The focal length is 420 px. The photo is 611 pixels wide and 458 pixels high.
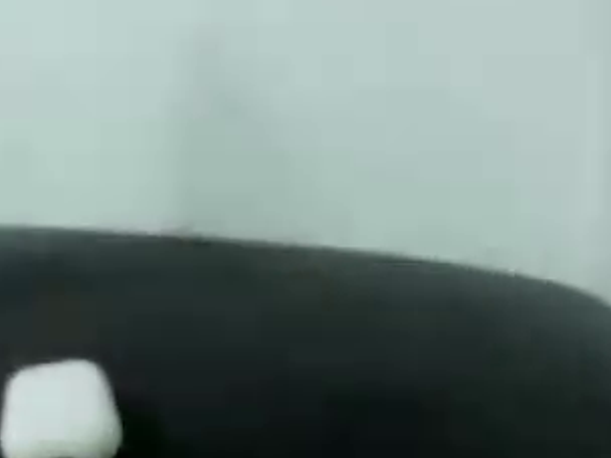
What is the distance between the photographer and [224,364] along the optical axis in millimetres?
207

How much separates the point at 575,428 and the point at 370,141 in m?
0.44

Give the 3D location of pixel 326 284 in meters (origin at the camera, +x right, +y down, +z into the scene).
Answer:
(0.019, 0.050, 0.386)

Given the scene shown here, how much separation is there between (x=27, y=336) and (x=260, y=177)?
0.41 m

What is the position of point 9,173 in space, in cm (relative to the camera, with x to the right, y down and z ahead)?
(-51.8, -12.5, 62.6)

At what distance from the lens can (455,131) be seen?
20.84 inches

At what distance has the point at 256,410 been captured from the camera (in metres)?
0.17

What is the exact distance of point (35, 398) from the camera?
0.404ft

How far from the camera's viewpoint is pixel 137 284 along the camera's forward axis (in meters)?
0.33

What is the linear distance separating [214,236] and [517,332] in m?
0.43

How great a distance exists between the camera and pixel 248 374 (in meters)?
0.20

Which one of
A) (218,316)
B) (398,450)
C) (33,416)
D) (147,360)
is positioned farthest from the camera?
(218,316)

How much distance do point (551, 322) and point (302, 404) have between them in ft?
0.93

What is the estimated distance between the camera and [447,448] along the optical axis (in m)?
0.15

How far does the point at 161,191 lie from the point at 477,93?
1.521 ft

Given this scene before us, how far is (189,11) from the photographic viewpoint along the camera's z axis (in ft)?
1.80

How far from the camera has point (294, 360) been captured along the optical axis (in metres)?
0.22

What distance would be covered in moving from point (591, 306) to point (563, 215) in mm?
142

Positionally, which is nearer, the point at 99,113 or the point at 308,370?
the point at 308,370

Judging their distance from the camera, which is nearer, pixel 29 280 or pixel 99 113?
pixel 29 280

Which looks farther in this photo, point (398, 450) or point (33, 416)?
point (398, 450)

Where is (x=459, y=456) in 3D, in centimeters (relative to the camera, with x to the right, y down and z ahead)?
(6.5, 8.6, 14.4)

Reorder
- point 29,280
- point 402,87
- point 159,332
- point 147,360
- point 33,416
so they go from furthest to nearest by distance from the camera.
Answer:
point 402,87 → point 29,280 → point 159,332 → point 147,360 → point 33,416
